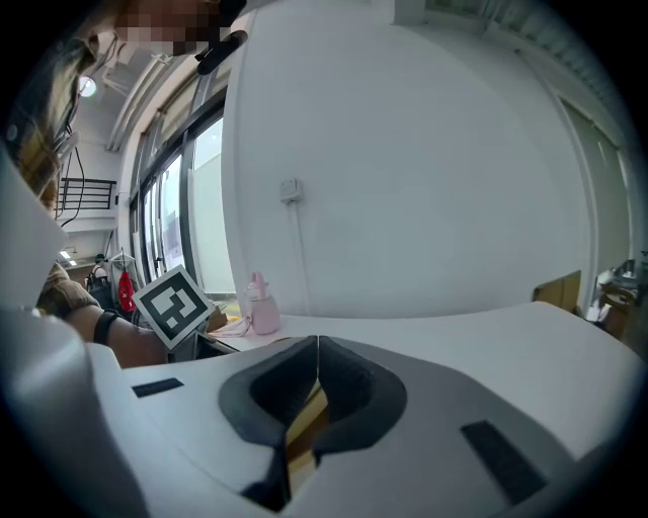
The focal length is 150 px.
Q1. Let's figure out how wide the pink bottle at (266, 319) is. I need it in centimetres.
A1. 8 centimetres

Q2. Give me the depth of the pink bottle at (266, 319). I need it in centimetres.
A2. 45 centimetres

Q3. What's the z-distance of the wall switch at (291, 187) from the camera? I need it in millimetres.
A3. 550 millimetres

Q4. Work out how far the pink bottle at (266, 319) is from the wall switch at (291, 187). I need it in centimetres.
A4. 48 centimetres

